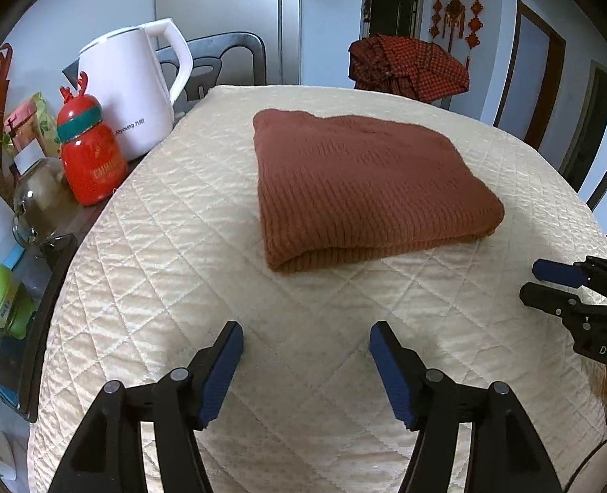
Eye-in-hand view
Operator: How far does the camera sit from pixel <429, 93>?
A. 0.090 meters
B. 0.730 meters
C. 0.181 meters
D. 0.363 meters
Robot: B
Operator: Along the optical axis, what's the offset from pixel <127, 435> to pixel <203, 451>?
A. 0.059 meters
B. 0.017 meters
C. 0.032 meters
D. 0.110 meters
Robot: C
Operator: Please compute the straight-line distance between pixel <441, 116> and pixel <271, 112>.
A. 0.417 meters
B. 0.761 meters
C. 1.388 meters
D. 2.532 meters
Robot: A
